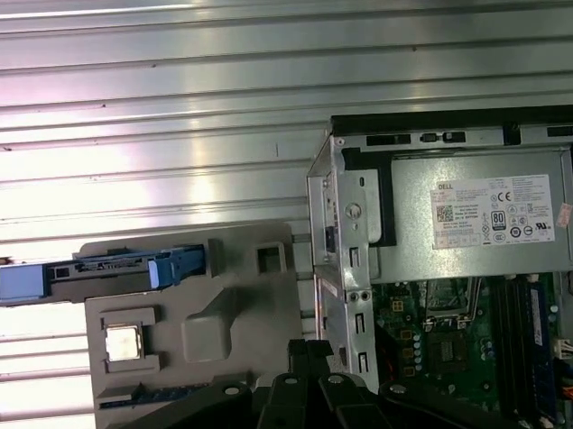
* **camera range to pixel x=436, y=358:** 14.0 inches
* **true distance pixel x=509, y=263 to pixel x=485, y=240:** 0.8 inches
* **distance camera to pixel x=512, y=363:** 14.0 inches
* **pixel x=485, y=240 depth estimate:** 8.8 inches
